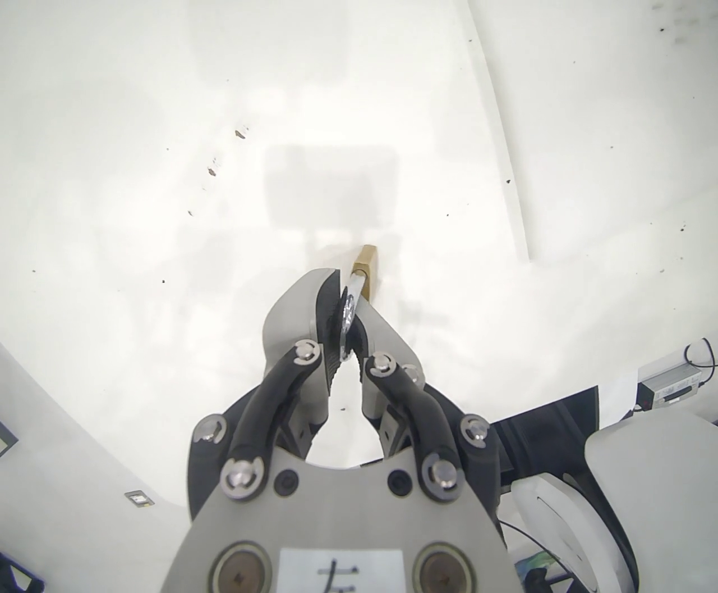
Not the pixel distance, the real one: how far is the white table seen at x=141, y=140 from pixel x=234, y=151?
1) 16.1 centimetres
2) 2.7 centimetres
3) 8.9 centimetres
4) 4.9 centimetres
4)
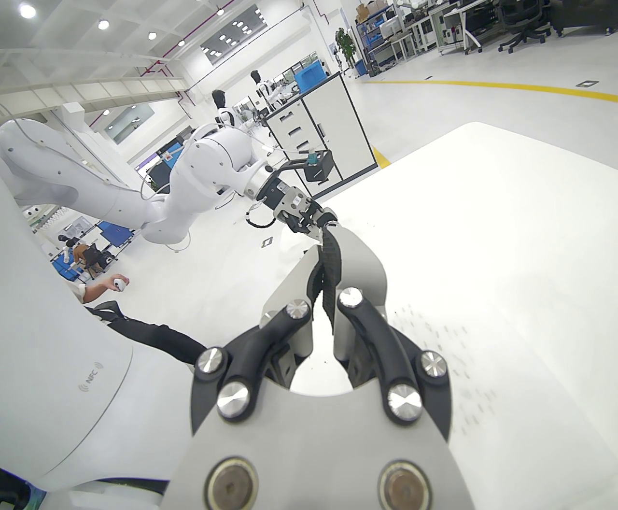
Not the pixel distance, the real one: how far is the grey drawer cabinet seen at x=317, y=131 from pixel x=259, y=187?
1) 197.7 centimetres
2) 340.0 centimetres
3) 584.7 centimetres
1)
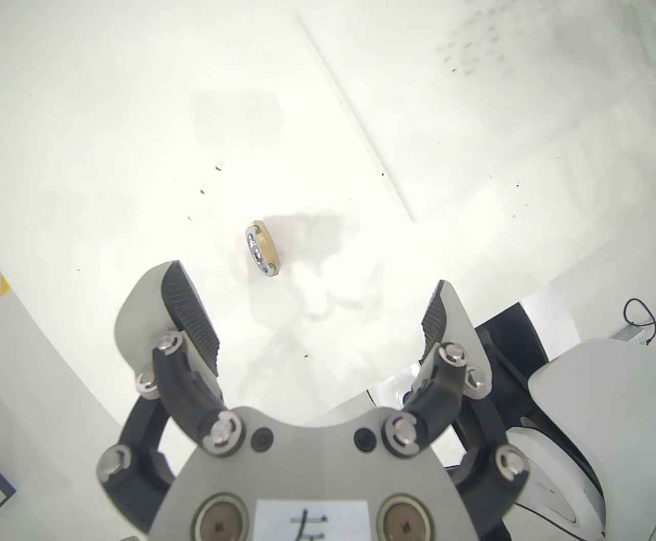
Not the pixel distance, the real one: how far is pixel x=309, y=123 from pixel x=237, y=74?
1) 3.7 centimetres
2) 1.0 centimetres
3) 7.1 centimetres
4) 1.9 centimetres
3)
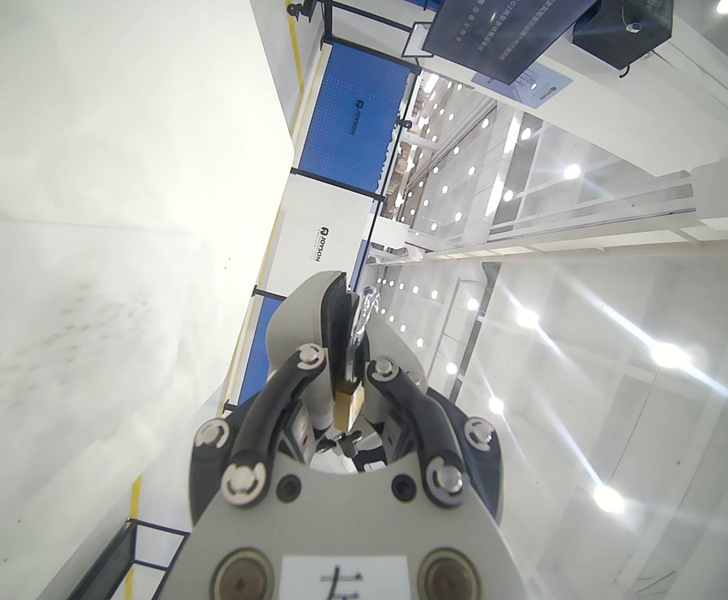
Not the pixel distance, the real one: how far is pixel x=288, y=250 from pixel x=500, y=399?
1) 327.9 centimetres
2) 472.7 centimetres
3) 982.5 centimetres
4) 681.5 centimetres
4)
